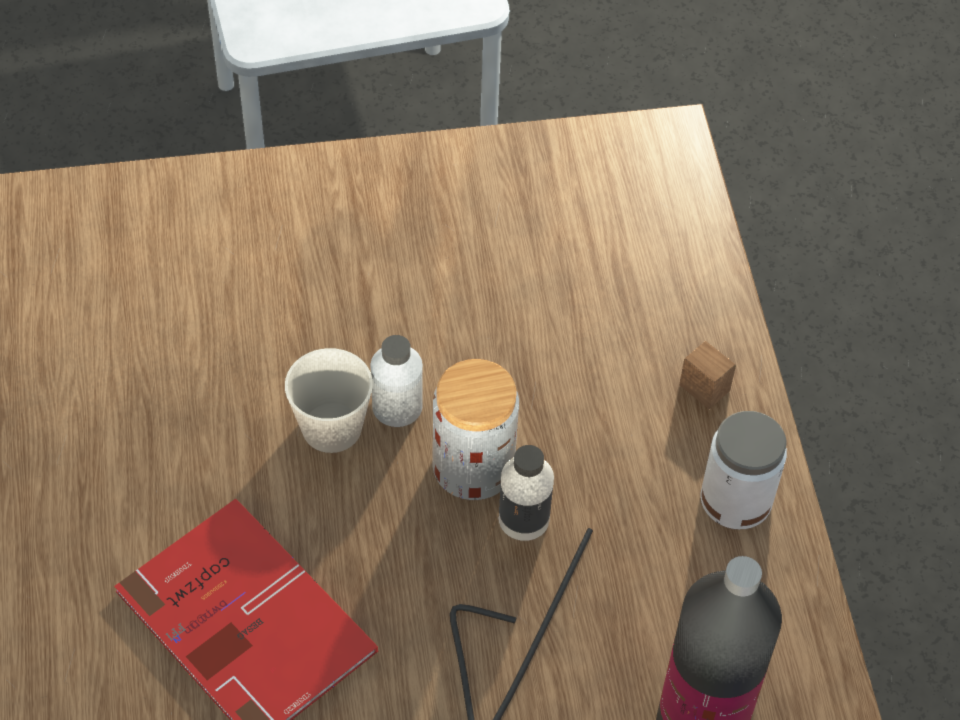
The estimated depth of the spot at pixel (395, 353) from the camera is 6.5ft.
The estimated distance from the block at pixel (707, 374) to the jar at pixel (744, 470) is 0.6ft.
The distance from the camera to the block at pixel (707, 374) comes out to 6.8ft.
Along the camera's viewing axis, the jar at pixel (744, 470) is 6.3ft out.
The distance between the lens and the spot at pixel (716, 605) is 5.4ft.
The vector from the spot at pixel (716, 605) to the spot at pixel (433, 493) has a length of 1.5ft.
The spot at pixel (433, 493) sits 6.7ft from the camera.
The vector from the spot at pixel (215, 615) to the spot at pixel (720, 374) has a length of 1.9ft.
